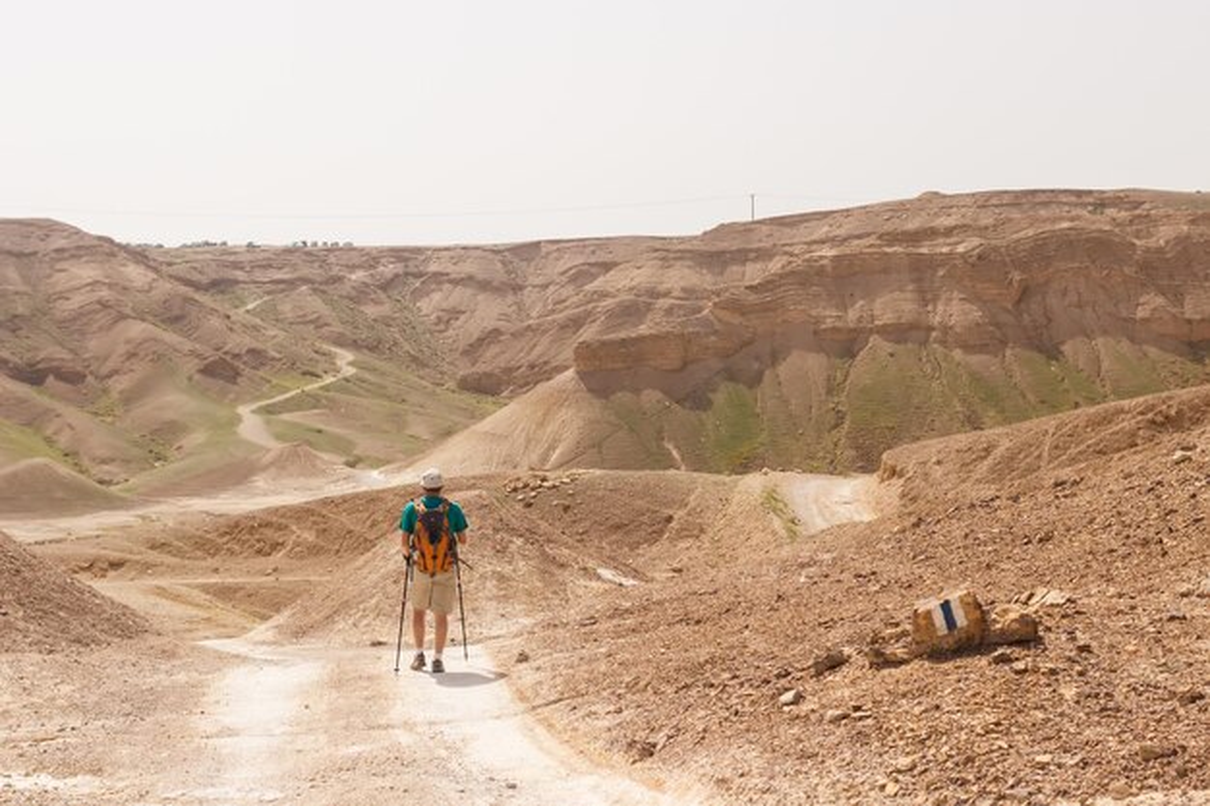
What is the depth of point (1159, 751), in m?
6.426
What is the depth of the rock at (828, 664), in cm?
920.3
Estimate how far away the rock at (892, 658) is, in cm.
879.7
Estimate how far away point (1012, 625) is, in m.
8.516
